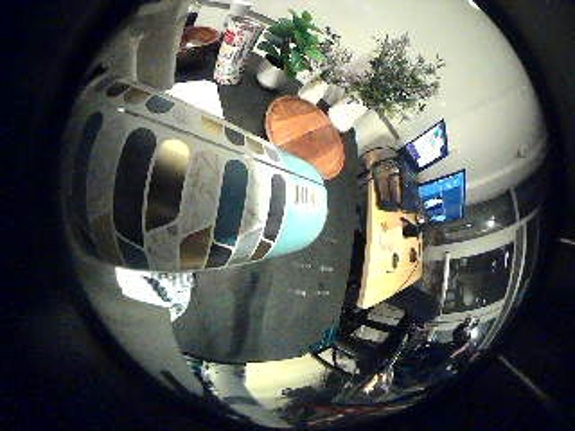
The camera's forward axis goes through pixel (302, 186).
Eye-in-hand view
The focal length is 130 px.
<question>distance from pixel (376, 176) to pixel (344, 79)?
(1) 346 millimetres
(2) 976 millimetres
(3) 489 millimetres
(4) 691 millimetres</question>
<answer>3</answer>
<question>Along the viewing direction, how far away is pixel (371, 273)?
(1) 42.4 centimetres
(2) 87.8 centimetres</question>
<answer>1</answer>
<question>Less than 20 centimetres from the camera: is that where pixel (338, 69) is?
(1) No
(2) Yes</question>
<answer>1</answer>
